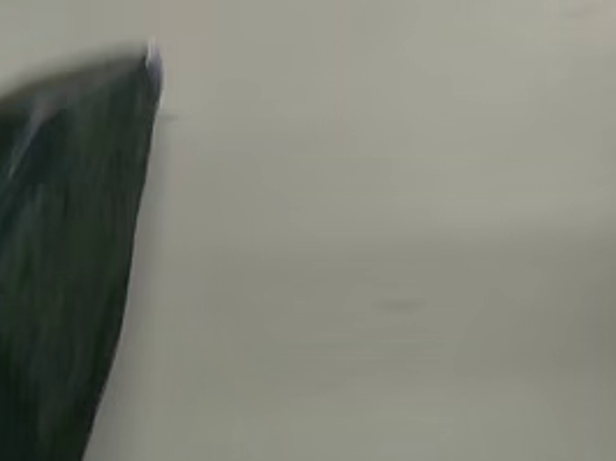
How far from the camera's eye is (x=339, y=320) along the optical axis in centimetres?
10.9

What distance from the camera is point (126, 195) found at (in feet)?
0.300

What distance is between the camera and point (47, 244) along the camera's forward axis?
0.073 meters

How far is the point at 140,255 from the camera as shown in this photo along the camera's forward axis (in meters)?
0.110

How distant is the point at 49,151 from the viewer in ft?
0.239

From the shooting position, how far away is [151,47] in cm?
12.3
